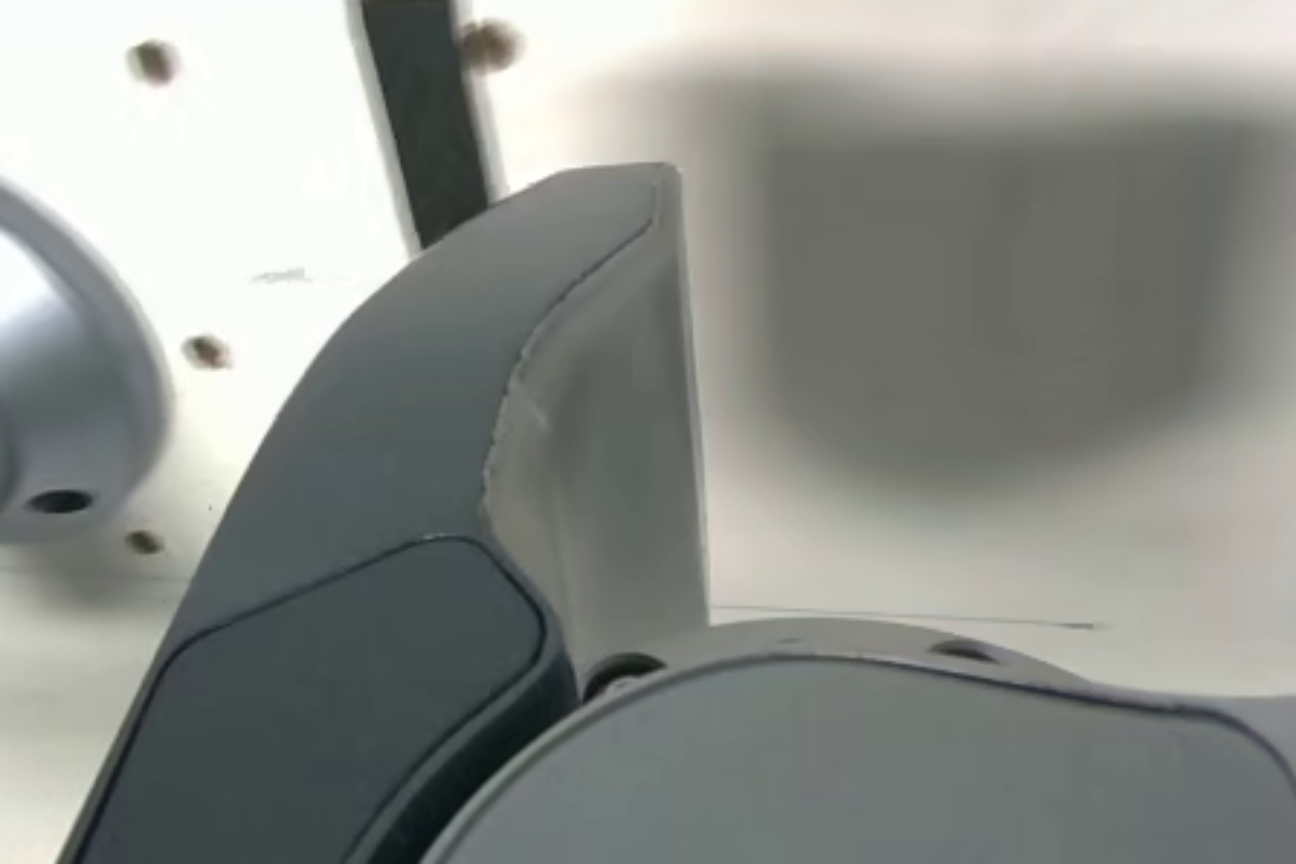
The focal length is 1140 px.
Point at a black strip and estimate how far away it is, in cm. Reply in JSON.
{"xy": [407, 47], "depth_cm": 19.8}
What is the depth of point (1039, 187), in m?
0.198
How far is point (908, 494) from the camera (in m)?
0.240
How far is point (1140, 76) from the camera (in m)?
0.184
